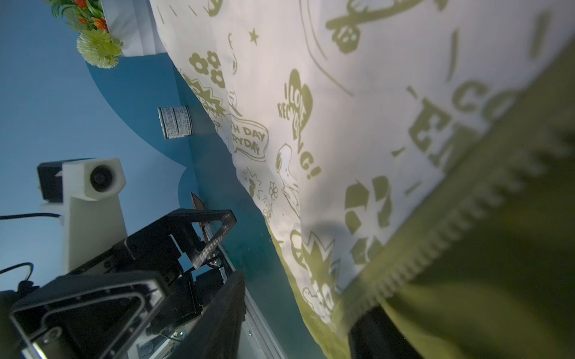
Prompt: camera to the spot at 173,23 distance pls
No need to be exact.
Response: Roughly 0.15 m from the viewpoint.

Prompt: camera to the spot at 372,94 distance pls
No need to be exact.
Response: Roughly 0.07 m from the viewpoint.

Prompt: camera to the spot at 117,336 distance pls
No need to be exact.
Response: Roughly 0.11 m from the viewpoint.

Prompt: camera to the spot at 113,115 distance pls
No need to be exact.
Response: Roughly 0.58 m from the viewpoint.

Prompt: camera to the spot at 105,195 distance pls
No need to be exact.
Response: Roughly 0.17 m from the viewpoint.

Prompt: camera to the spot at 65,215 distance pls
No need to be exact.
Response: Roughly 0.16 m from the viewpoint.

